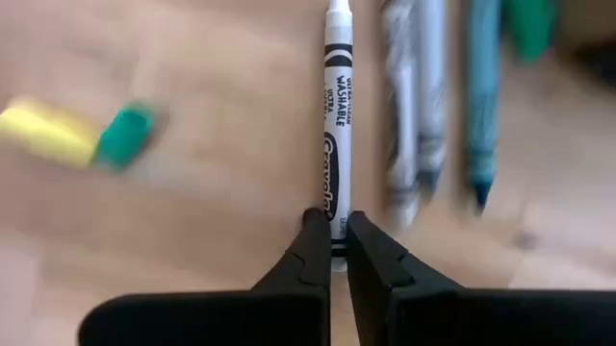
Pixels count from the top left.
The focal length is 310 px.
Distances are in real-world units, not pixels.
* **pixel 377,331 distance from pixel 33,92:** 4.9 inches
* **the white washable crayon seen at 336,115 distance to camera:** 3.9 inches
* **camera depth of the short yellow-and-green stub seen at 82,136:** 3.9 inches
